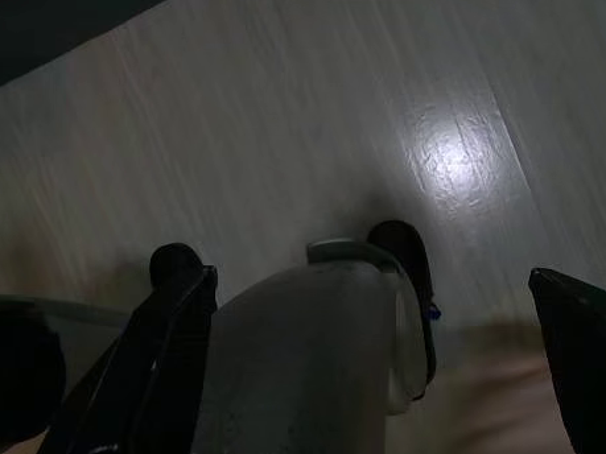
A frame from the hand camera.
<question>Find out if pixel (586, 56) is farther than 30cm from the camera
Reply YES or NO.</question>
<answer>YES</answer>
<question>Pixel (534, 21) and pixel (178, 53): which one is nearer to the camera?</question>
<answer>The closer one is pixel (534, 21).</answer>
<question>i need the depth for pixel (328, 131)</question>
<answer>Somewhere near 60.1cm.</answer>
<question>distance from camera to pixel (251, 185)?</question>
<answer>Its depth is about 62.7cm.</answer>
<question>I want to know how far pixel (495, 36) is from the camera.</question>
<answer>Approximately 55.0cm.</answer>
